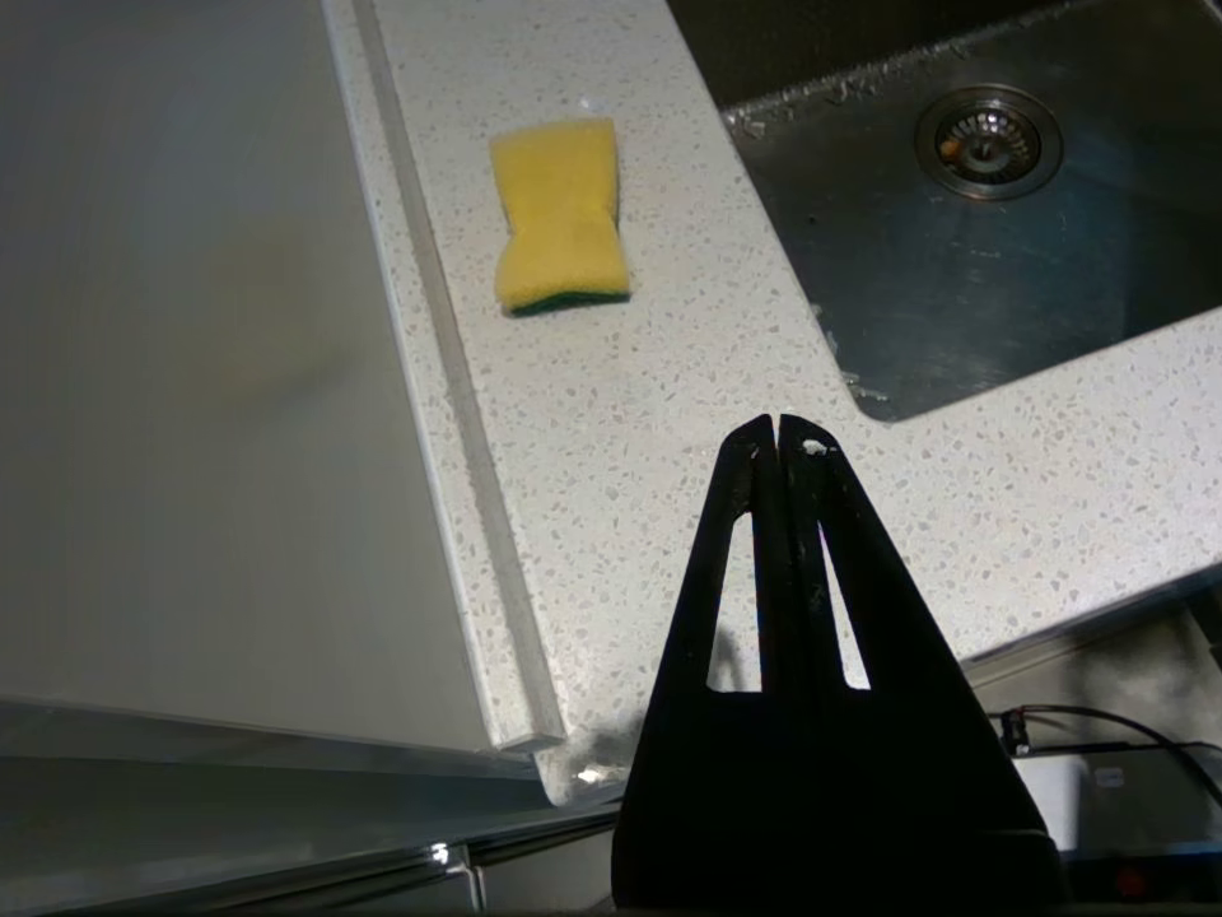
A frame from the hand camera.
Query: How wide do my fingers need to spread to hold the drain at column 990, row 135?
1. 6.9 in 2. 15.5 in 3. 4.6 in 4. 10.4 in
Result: 3
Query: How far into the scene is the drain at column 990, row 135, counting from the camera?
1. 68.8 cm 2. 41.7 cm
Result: 1
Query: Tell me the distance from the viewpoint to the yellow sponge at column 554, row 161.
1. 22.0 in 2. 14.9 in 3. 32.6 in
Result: 2
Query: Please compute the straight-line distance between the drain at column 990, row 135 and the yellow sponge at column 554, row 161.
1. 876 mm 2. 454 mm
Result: 2
